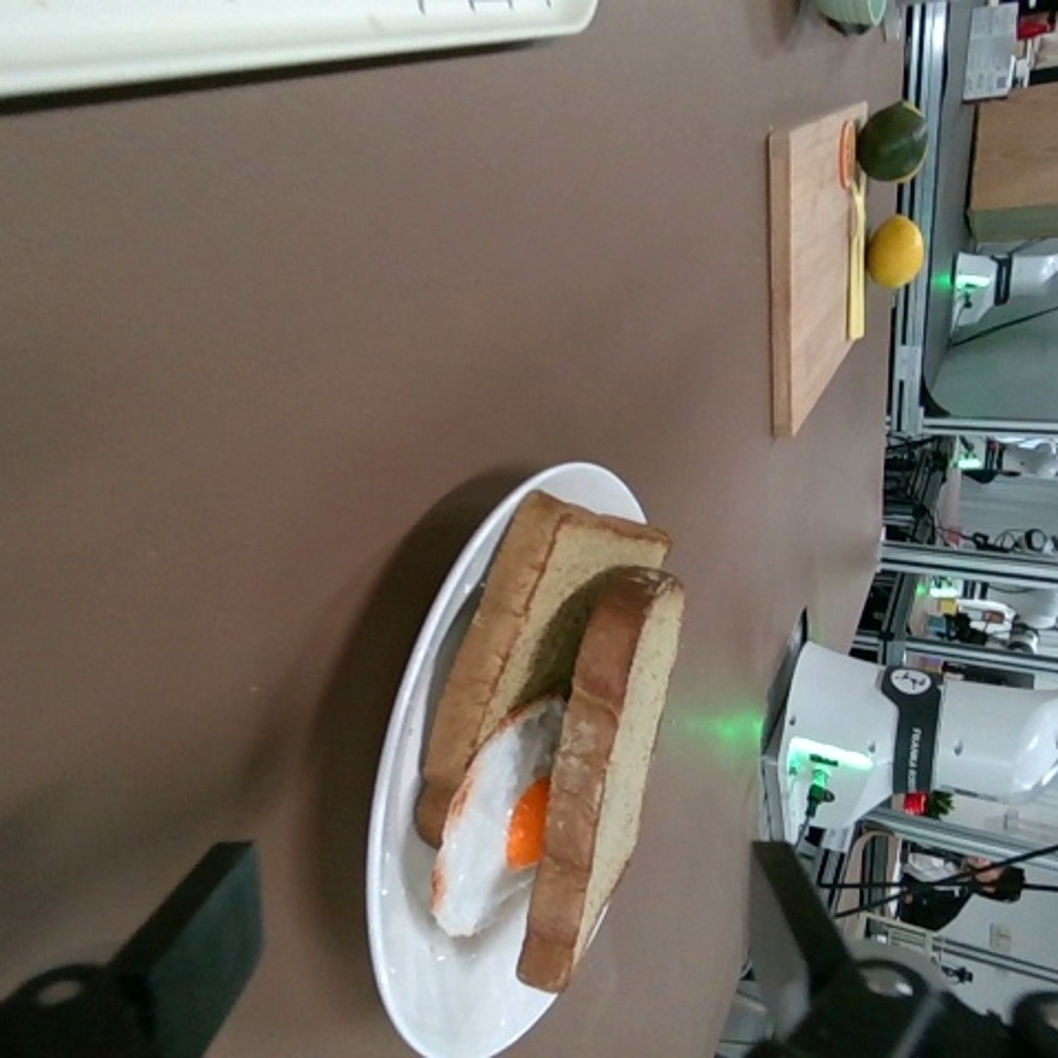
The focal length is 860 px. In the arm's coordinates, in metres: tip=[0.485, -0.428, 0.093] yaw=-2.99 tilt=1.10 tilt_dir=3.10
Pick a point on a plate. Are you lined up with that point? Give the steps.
Plate: at (457, 1001)
Spot straight below the gripper: (154, 747)
Offset right in the picture ~ 0.085 m
Offset up in the picture ~ -0.139 m
Picture right, in the arm's axes = (cos(yaw), sin(yaw)) = (cos(-2.99), sin(-2.99)) = (-0.989, -0.151)
Picture up, in the arm's axes = (-sin(yaw), cos(yaw)) = (0.151, -0.989)
Move = offset right * picture right + offset up * picture up = 0.085 * (-0.989, -0.151) + (-0.139) * (0.151, -0.989) = (-0.105, 0.125) m
Goal = tip + move = (0.485, -0.428) + (-0.105, 0.125) = (0.380, -0.303) m
Distance to move = sqrt((-0.105)**2 + 0.125**2) = 0.163 m
Lined up (within 0.02 m)? 0.163 >= 0.02, so no
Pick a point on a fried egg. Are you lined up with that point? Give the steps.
Fried egg: at (492, 838)
Spot straight below the gripper: (154, 747)
Offset right in the picture ~ 0.098 m
Offset up in the picture ~ -0.076 m
Picture right, in the arm's axes = (cos(yaw), sin(yaw)) = (cos(-2.99), sin(-2.99)) = (-0.989, -0.151)
Picture up, in the arm's axes = (-sin(yaw), cos(yaw)) = (0.151, -0.989)
Move = offset right * picture right + offset up * picture up = 0.098 * (-0.989, -0.151) + (-0.076) * (0.151, -0.989) = (-0.108, 0.060) m
Goal = tip + move = (0.485, -0.428) + (-0.108, 0.060) = (0.377, -0.368) m
Distance to move = sqrt((-0.108)**2 + 0.060**2) = 0.124 m
Lined up (within 0.02 m)? 0.124 >= 0.02, so no
